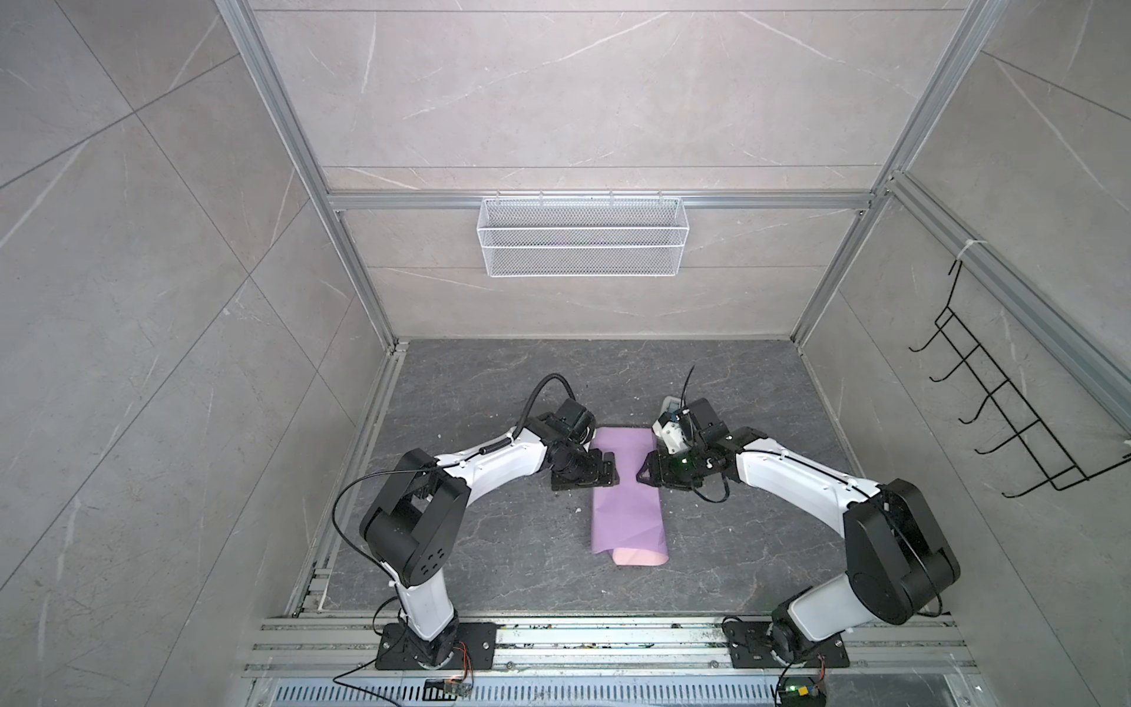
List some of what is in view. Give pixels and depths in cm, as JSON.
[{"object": "aluminium base rail", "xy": [691, 653], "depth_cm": 74.6}]
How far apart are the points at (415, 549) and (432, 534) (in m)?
0.026
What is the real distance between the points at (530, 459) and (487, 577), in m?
0.356
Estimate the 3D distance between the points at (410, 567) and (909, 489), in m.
0.555
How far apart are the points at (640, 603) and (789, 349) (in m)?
0.845
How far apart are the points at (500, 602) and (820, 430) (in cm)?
82.8
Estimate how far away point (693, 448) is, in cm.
76.0
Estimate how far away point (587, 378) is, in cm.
114.0
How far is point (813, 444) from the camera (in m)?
1.022
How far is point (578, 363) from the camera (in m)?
1.173
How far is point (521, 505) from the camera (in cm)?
91.9
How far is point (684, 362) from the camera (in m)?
1.182
